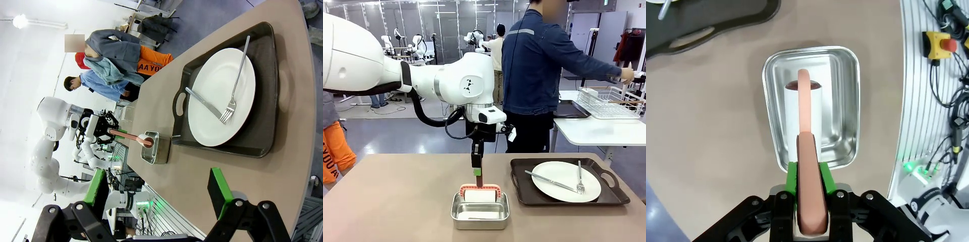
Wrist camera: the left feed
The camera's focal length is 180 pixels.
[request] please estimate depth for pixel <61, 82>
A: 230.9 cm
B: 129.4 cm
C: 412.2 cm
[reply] C
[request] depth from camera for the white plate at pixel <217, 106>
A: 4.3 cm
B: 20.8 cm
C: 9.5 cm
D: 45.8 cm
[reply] D
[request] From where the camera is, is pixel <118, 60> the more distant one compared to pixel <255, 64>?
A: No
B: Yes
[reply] B
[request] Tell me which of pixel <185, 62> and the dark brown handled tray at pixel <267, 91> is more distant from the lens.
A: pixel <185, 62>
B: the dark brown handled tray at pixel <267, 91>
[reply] A
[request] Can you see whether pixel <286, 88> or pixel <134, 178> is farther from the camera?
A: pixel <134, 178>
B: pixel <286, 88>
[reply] A
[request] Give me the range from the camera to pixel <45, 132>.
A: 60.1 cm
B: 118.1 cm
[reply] A
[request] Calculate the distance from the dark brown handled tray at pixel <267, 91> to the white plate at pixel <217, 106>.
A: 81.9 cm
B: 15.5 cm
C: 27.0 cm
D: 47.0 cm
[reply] B
